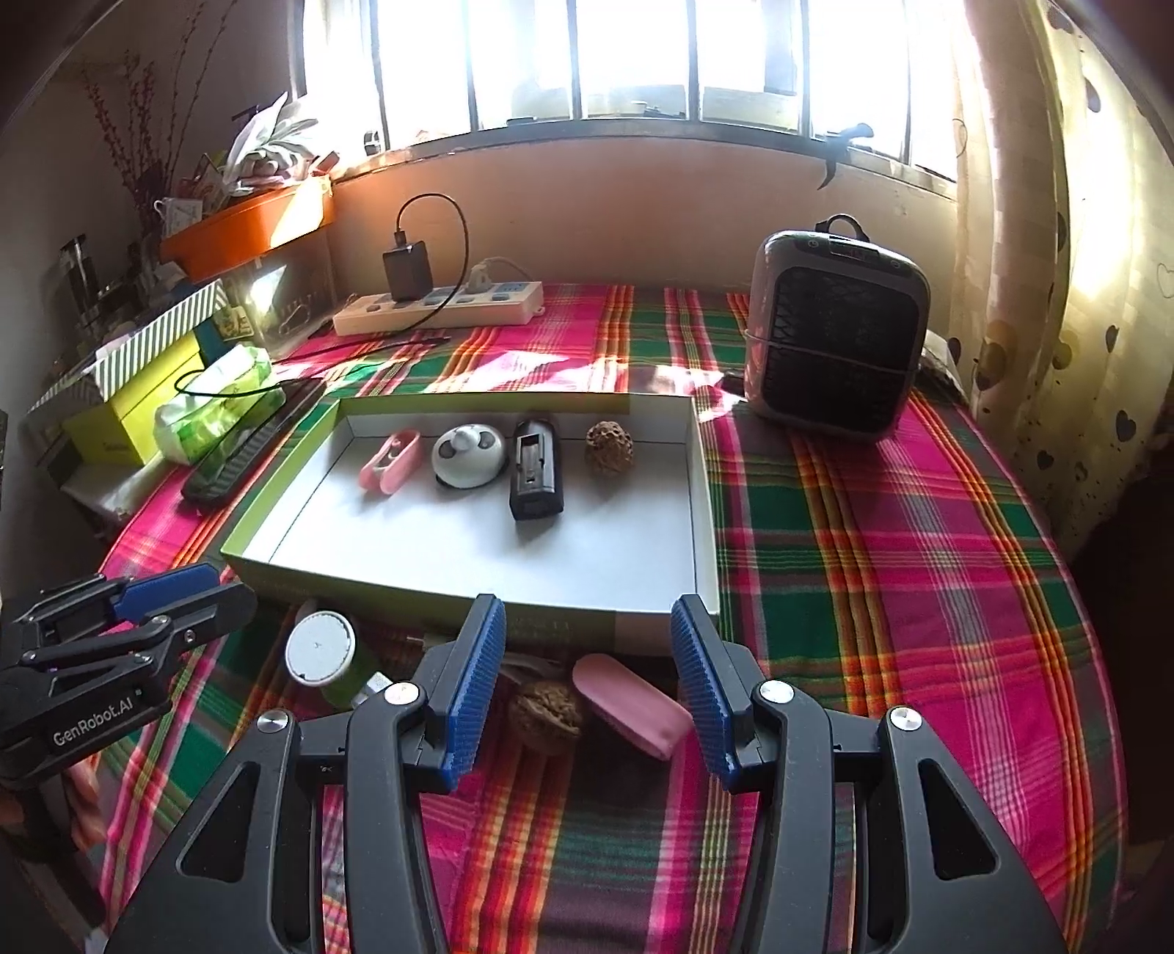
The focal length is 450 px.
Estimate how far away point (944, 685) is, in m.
0.146
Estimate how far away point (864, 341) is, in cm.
22.0
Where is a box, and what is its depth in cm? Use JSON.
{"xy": [593, 577], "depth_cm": 20.8}
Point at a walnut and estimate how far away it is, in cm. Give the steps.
Location: (609, 445)
Endpoints: (609, 421), (609, 475)
Apparent span = 475 − 421 = 54 px
Real span ≈ 2.9 cm
Distance = focal length × real span ÷ apparent span = 450 × 2.9 ÷ 54 = 24.2 cm
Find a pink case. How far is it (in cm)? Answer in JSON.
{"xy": [629, 704], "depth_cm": 14.2}
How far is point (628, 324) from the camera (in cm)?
42.6
